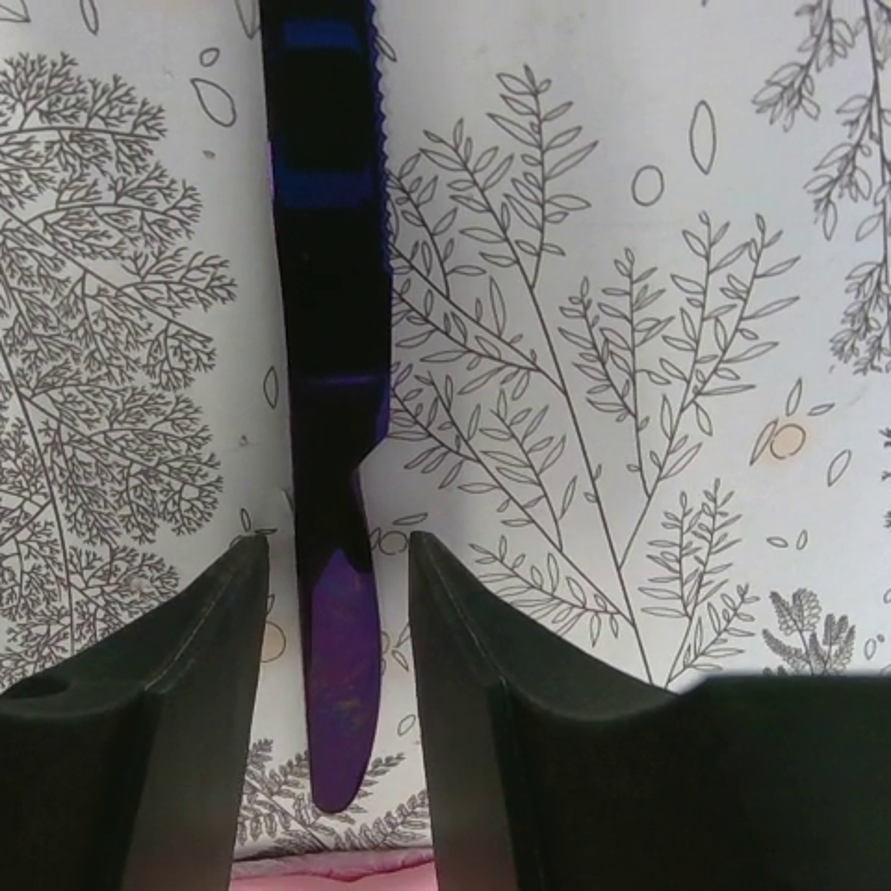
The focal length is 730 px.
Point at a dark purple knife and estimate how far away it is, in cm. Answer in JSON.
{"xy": [318, 41], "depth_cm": 11.2}
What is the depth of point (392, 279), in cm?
13.0
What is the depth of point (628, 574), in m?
0.160
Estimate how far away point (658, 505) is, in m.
0.153
